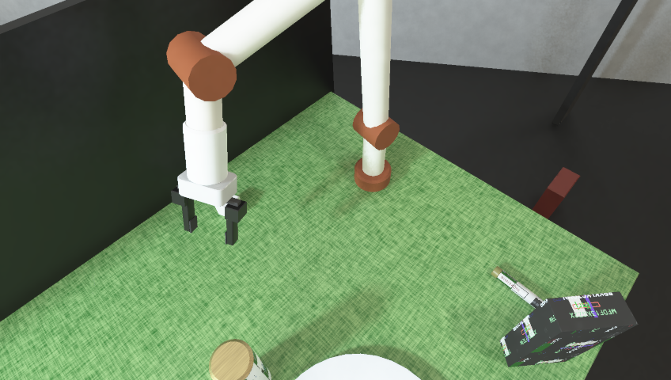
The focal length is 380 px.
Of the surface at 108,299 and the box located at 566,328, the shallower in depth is the box located at 566,328.
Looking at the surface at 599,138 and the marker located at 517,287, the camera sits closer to the marker located at 517,287.
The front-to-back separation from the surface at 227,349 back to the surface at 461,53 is 201.5 cm.
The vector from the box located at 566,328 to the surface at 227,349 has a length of 38.7 cm.
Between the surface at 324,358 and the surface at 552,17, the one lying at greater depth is the surface at 552,17.
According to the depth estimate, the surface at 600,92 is 232.7 cm from the camera.
